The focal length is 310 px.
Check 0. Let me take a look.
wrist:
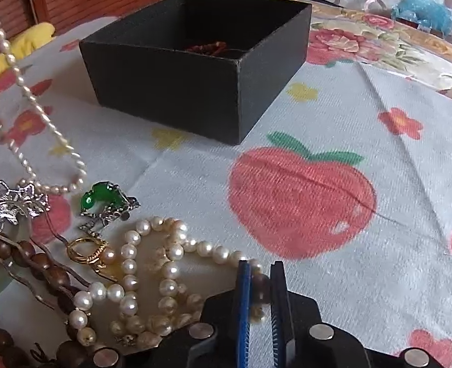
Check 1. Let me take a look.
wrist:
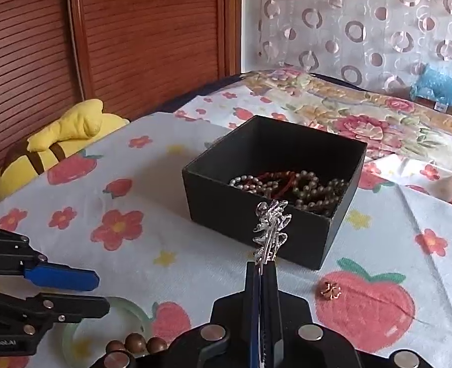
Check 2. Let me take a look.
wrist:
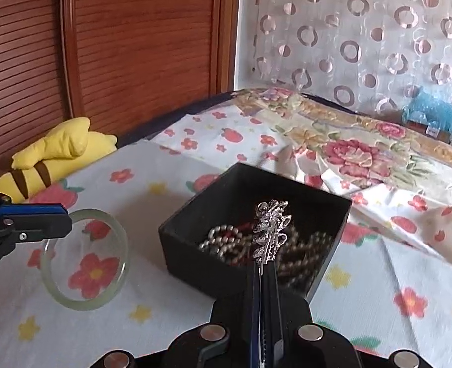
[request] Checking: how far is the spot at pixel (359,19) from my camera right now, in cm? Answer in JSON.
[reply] {"estimate_cm": 163.0}
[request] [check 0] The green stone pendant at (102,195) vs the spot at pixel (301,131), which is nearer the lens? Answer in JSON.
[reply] {"estimate": "green stone pendant at (102,195)"}
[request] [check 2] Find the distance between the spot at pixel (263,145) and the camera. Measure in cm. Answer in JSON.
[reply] {"estimate_cm": 104.8}
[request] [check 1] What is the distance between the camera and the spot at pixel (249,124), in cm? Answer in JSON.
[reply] {"estimate_cm": 32.3}
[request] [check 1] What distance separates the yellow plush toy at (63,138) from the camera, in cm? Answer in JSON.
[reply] {"estimate_cm": 61.4}
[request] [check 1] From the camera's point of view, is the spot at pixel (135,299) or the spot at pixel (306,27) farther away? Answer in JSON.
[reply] {"estimate": "spot at pixel (306,27)"}
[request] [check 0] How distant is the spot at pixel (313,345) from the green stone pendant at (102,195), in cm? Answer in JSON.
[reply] {"estimate_cm": 12.8}
